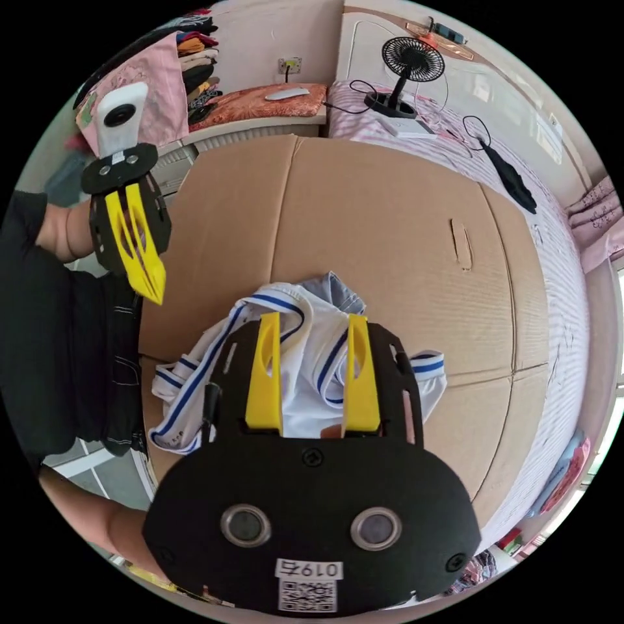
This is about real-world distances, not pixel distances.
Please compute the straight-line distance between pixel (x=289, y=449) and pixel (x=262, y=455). ~0.8 centimetres
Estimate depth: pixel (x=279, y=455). ~4.4 centimetres
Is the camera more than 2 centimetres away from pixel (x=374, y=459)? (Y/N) Y
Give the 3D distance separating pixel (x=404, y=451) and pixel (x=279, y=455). ~3.9 centimetres
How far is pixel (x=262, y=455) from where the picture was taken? ~4.4 centimetres
